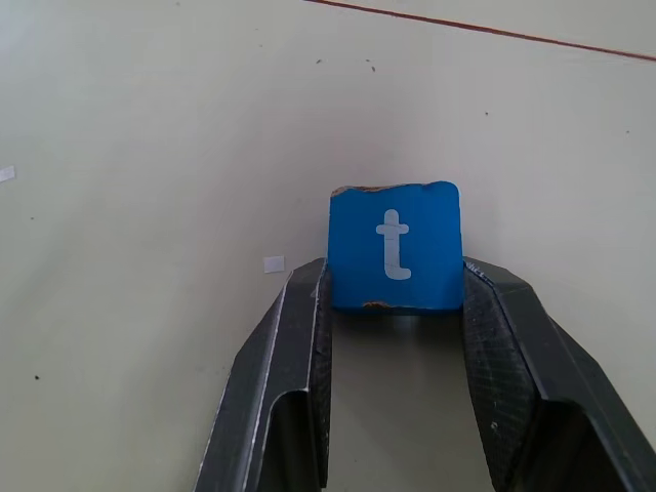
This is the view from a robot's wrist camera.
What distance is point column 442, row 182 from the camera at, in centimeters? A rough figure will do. ~10 cm
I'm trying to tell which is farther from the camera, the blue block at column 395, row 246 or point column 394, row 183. Point column 394, row 183
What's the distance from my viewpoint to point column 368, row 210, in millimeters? ~103 mm
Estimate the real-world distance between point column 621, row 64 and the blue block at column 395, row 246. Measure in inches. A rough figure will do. ~4 in
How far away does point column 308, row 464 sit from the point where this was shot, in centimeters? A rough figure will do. ~7 cm
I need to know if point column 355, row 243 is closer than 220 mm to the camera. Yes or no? Yes
